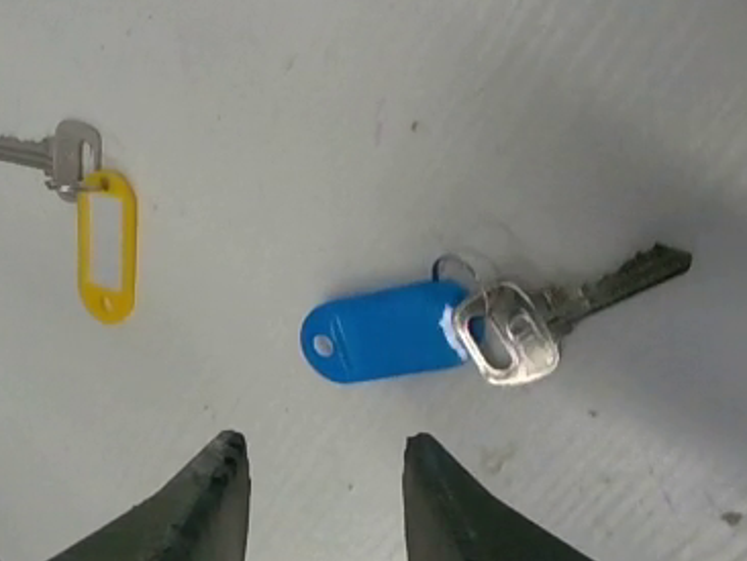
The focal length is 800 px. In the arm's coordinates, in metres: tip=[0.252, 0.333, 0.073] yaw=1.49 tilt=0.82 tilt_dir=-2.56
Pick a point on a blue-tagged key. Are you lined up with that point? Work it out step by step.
Blue-tagged key: pixel (386, 333)
Where the gripper would land, going straight down: (454, 377)
Error right in the image: about -0.016 m
Error up in the image: about 0.011 m
Image right, in the arm's axes = (cos(yaw), sin(yaw)) = (cos(1.49), sin(1.49)) = (0.081, 0.997)
Image up, in the arm's axes = (-sin(yaw), cos(yaw)) = (-0.997, 0.081)
Move = error right * image right + error up * image up = -0.016 * (0.081, 0.997) + 0.011 * (-0.997, 0.081) = (-0.012, -0.015) m
New position = tip + move = (0.252, 0.333) + (-0.012, -0.015) = (0.240, 0.318) m
Distance to move = sqrt((-0.012)^2 + (-0.015)^2) = 0.019 m
Lined up (within 0.02 m)? 0.019 < 0.02, so yes
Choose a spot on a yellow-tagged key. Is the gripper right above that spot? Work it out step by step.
Yellow-tagged key: pixel (107, 205)
Where the gripper would land, going straight down: (454, 377)
Error right in the image: about -0.117 m
Error up in the image: about 0.037 m
Image right, in the arm's axes = (cos(yaw), sin(yaw)) = (cos(1.49), sin(1.49)) = (0.081, 0.997)
Image up, in the arm's axes = (-sin(yaw), cos(yaw)) = (-0.997, 0.081)
Move = error right * image right + error up * image up = -0.117 * (0.081, 0.997) + 0.037 * (-0.997, 0.081) = (-0.046, -0.114) m
New position = tip + move = (0.252, 0.333) + (-0.046, -0.114) = (0.206, 0.219) m
Distance to move = sqrt((-0.046)^2 + (-0.114)^2) = 0.123 m
Lined up (within 0.02 m)? 0.123 >= 0.02, so no
